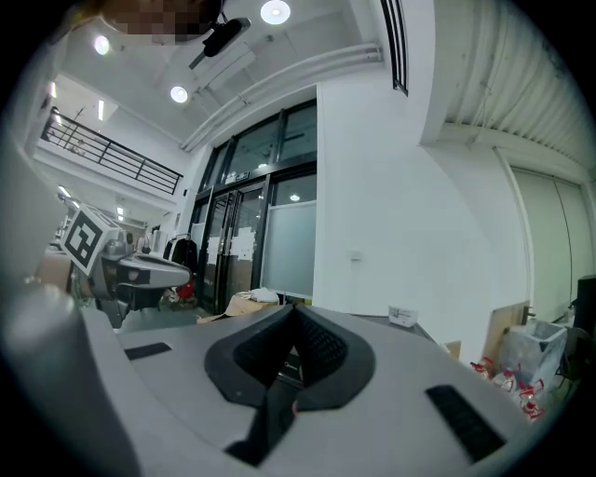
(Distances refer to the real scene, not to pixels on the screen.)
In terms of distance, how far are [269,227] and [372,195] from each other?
1.475 meters

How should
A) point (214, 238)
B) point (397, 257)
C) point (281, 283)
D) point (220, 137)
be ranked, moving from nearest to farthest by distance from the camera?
1. point (397, 257)
2. point (281, 283)
3. point (214, 238)
4. point (220, 137)

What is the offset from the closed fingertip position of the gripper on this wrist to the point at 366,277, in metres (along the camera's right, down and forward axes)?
(0.579, 0.296, 1.009)

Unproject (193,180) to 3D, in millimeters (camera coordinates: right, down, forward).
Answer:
(-2961, -1566, 3214)

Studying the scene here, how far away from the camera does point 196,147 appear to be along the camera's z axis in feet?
12.046

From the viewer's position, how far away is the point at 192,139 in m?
3.318

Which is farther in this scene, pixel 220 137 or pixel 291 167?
pixel 220 137

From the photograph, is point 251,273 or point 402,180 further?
point 251,273

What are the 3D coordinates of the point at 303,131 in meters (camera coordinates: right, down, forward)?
(0.066, -2.040, 2.372)

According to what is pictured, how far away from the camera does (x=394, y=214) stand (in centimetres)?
110.4

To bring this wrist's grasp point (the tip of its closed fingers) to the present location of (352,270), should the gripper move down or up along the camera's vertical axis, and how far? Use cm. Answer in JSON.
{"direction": "down", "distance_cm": 24.8}

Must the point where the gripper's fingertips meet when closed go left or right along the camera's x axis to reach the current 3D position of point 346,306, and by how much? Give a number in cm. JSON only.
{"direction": "right", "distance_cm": 42.3}

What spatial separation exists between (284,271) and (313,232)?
2.137ft

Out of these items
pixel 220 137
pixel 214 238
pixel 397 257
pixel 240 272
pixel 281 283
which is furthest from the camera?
pixel 220 137

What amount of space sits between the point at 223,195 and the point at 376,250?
118.26 inches

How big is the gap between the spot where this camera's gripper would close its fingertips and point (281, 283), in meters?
1.850

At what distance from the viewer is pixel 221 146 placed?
3.679m

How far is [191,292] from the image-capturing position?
7.159 feet

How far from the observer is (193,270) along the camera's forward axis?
246.1 centimetres

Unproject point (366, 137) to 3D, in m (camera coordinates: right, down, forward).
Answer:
(0.771, -1.147, 1.340)

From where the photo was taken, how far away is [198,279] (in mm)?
2496

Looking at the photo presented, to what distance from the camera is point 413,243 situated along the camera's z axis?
99.1cm

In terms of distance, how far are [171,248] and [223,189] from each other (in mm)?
1624

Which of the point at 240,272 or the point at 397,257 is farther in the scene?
the point at 240,272

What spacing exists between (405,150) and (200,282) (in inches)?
154.49

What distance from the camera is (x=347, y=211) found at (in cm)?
129.7

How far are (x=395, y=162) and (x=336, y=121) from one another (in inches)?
39.99
